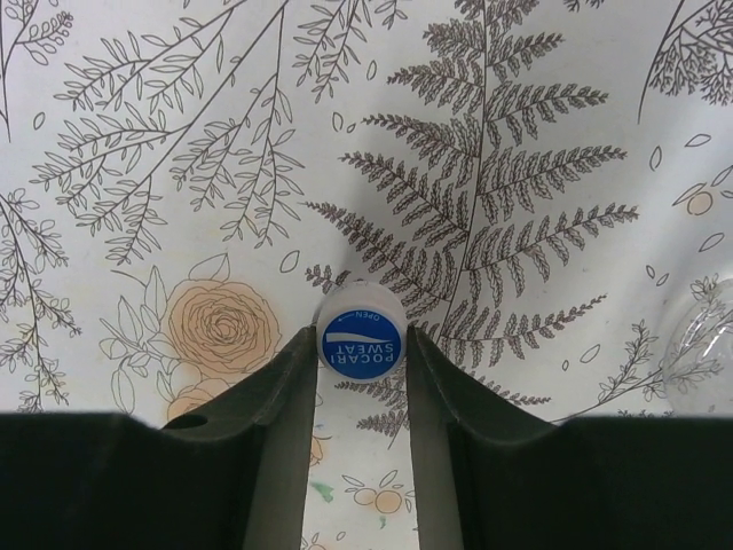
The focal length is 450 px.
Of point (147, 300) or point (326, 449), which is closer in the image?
point (147, 300)

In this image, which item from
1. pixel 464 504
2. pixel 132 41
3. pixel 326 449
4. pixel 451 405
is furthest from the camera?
pixel 326 449

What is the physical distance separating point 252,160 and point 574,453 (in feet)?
0.398

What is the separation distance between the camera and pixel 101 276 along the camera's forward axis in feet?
0.491

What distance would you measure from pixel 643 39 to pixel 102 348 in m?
0.196

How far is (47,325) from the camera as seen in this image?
0.157 meters

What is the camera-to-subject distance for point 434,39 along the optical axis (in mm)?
122

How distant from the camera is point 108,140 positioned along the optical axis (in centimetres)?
13.3

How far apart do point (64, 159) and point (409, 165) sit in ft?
0.344

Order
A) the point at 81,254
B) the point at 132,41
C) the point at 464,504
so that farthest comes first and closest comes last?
1. the point at 81,254
2. the point at 132,41
3. the point at 464,504

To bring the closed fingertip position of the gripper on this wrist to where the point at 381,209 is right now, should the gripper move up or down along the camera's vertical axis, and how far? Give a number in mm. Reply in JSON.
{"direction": "up", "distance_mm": 41}

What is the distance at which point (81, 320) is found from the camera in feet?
0.512

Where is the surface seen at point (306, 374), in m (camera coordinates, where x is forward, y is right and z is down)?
(0.117, -0.016, 0.024)

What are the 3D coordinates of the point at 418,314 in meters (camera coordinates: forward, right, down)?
(0.153, 0.017, 0.012)

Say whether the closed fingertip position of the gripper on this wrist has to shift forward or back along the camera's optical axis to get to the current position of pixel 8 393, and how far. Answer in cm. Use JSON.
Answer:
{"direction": "forward", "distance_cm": 1.9}

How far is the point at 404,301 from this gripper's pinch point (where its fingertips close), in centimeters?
1.8

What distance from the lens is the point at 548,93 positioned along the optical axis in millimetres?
126

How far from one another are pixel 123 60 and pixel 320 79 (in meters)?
0.056

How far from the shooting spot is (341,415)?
16.9 cm

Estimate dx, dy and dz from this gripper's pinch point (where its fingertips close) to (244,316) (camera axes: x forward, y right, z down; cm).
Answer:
(0.5, -4.1, -0.7)

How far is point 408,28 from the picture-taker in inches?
4.77

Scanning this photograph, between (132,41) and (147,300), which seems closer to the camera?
(132,41)

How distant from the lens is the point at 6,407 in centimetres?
17.1

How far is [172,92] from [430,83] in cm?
7.4

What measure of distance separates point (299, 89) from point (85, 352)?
0.393 ft

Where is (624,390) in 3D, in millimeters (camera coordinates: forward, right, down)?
(163, 94, 40)

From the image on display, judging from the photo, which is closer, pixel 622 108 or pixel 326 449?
pixel 622 108
